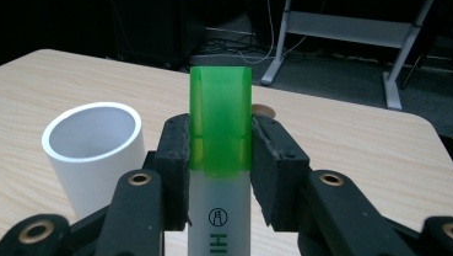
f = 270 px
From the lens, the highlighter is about 90 millimetres away.
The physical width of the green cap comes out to 21 millimetres.
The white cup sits 291 millimetres from the camera.
